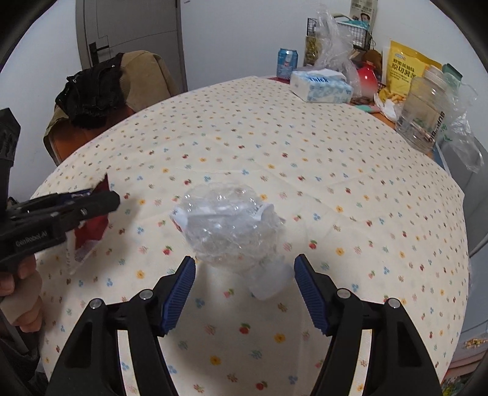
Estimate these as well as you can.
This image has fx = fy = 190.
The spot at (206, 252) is 3 cm above the table.
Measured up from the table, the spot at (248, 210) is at 4 cm.
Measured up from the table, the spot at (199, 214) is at 4 cm.
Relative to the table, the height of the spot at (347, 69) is 9 cm.
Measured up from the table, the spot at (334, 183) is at 0 cm.
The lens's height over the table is 14 cm.
